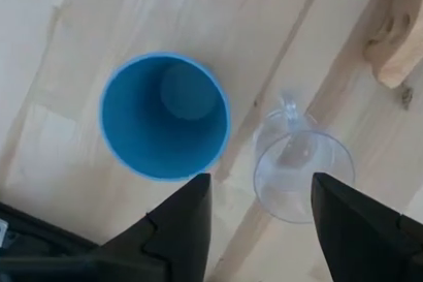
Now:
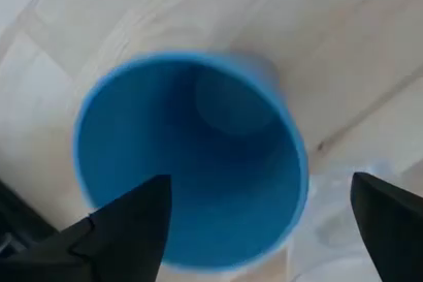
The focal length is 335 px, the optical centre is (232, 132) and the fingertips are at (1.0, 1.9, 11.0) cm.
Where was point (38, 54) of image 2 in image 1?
[47, 114]
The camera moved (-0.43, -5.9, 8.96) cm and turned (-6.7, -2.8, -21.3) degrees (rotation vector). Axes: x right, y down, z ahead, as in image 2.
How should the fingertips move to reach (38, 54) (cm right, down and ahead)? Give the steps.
In image 1: (47, 114)
Lens distortion: small
Without the rotation = (47, 114) rotated by (6.7, 2.8, 21.3) degrees = (89, 13)
Disparity in x = 89 - 38 = 51 px
Pixels from centre = 89 - 232 = -143 px
Depth = (focal length × move right - pixels from centre × move ahead) / disparity = (335 × (-0.43) - (-143) × 8.96) / 51 = (-144.05 - (-1281.28)) / 51 = 1137.23 / 51 = 22.3 cm
Right of the camera ≈ -13.0 cm
Down from the camera ≈ -5.3 cm
Offset = (right, down, depth) - fingertips = (-13.0, -5.3, 22.3) - (1.0, 1.9, 11.0) = (-14.0, -7.2, 11.3) cm
Would the fingertips close on that exact spot? no
